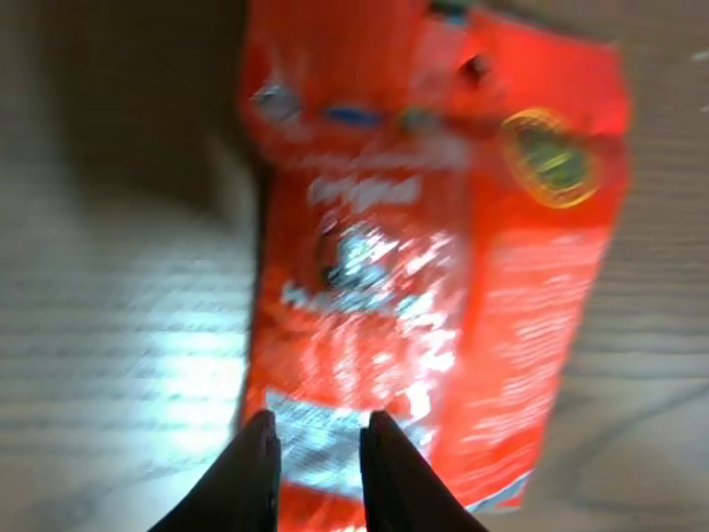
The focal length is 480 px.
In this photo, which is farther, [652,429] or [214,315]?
[652,429]

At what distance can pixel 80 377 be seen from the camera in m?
0.128

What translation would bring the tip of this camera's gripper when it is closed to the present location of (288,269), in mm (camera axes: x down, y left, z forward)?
(-33, 8, 22)

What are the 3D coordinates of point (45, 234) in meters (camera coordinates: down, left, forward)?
(-0.008, 0.077, 0.113)

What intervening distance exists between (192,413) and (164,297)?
0.039 metres

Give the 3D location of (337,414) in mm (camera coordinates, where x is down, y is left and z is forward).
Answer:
(39, 5, 127)

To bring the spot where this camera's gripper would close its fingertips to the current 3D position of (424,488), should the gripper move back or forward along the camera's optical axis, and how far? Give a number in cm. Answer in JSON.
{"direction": "back", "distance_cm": 3.0}

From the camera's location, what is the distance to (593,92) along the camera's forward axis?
140 millimetres

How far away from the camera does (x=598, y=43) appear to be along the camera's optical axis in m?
0.147

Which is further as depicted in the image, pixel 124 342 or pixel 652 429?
pixel 652 429

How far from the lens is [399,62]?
11.2 cm

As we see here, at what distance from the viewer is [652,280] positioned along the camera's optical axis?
18.8 centimetres

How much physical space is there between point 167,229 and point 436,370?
79 mm

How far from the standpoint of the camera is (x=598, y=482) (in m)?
0.222

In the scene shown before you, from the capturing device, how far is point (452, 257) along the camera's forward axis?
11.8 centimetres

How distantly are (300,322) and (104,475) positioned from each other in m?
0.083

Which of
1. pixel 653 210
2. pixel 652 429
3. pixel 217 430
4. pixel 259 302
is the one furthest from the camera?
pixel 652 429

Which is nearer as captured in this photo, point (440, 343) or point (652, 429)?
point (440, 343)

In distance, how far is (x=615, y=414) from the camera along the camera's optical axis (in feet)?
0.686

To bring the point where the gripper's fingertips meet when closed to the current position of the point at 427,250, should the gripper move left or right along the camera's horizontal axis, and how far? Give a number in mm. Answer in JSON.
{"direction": "right", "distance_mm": 26}

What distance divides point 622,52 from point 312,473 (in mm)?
155

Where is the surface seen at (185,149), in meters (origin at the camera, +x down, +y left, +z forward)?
(-0.029, 0.043, 0.118)

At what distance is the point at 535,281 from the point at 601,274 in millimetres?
64

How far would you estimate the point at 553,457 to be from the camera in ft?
0.675

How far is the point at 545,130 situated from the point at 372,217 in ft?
0.182

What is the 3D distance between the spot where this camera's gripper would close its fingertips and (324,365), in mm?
29

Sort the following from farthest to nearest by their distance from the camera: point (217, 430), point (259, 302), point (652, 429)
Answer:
point (652, 429) > point (217, 430) > point (259, 302)
